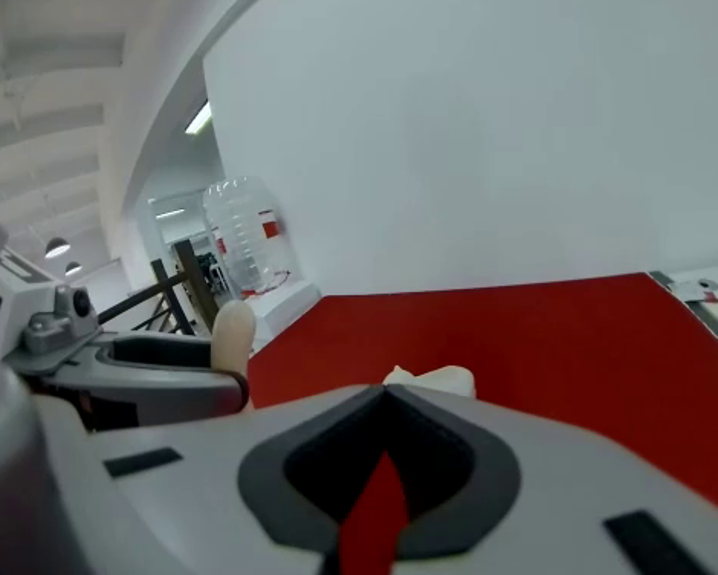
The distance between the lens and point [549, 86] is 34 centimeters.
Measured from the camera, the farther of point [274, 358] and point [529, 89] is point [274, 358].
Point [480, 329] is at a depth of 49 centimeters.
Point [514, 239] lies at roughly 55 centimeters from the camera.
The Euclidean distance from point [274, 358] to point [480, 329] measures 57 centimeters.
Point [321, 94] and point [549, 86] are 67 centimeters apart.
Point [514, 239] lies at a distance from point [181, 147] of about 521 centimeters.
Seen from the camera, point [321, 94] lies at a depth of 61 centimeters.
